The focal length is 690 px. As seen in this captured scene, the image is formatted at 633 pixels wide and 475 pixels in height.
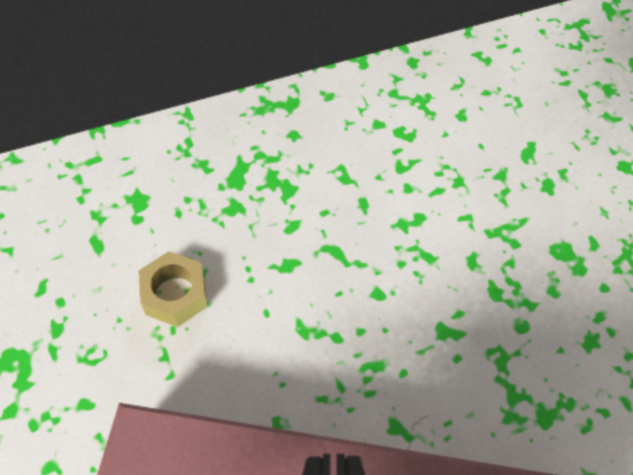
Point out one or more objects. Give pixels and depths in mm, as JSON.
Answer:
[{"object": "nut", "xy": [165, 273], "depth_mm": 186}]

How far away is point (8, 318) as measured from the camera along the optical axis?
183 millimetres

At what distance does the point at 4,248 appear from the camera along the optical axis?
0.19 m

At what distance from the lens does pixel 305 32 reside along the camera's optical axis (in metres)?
0.24

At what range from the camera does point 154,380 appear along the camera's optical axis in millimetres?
177

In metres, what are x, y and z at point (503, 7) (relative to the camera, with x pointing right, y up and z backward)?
(0.068, 0.084, -0.250)

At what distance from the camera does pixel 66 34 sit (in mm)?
231

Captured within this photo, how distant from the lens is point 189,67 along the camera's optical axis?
228 millimetres

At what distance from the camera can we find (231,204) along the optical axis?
0.20m

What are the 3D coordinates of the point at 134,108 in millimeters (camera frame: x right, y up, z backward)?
(-56, 40, -219)

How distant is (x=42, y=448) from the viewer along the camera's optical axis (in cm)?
16.8
